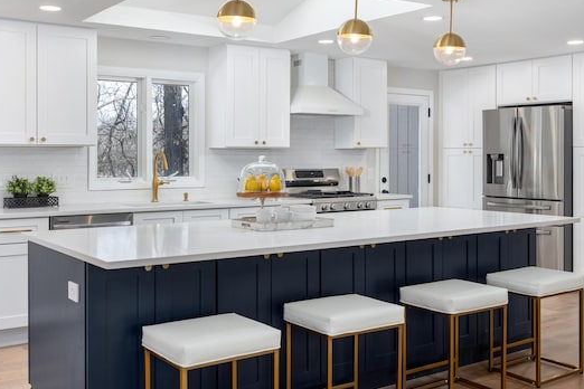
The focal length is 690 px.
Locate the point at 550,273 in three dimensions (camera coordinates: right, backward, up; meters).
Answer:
(1.56, -4.14, -0.48)

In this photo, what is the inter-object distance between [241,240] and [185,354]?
78cm

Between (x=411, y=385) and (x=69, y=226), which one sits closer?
(x=411, y=385)

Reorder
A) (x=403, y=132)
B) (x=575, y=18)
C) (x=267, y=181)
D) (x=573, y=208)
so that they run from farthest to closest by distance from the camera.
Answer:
(x=403, y=132), (x=573, y=208), (x=575, y=18), (x=267, y=181)

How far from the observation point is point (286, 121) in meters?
6.45

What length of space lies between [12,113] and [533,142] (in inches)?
187

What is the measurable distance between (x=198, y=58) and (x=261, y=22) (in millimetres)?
693

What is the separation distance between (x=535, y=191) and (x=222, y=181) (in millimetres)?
3079

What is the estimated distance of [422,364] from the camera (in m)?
4.15

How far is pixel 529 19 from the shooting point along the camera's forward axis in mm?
5103

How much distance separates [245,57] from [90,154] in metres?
1.60

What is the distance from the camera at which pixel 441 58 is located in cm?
421

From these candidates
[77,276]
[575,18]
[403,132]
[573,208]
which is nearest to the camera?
[77,276]

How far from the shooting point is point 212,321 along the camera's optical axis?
9.83ft

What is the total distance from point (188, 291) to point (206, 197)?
325 centimetres

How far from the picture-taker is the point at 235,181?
21.7 feet

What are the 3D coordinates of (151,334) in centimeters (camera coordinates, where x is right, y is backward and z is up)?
(-58, -287, -58)

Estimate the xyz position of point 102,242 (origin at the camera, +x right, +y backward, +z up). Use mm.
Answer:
(-878, -3223, -220)

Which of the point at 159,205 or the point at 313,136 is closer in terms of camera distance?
the point at 159,205

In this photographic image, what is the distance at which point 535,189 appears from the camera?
6.78 m

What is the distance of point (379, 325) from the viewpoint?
3219mm

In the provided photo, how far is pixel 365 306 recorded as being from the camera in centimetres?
325
